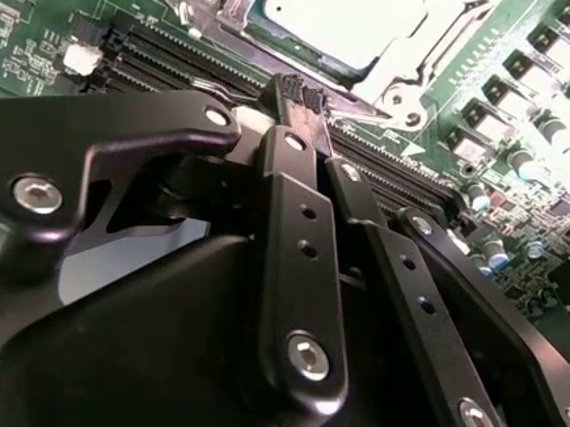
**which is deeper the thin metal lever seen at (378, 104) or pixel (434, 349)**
the thin metal lever seen at (378, 104)

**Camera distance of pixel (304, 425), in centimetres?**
6.6 centimetres

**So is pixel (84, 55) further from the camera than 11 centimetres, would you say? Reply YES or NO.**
YES

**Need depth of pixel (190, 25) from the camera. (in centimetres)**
15.6 centimetres

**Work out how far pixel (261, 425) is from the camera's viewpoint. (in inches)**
2.6 inches

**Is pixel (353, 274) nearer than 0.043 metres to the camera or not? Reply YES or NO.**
NO

